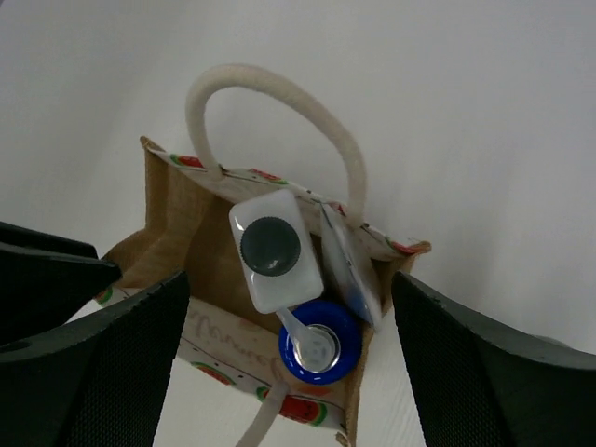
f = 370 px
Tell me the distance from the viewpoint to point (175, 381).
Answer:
38.1 cm
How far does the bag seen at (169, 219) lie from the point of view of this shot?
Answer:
33.5 cm
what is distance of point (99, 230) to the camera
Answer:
42.3 cm
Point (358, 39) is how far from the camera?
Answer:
43.9 cm
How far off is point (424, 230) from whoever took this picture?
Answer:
38.7 cm
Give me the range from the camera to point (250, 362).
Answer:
28.5 cm
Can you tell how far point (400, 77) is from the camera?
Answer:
42.3 cm
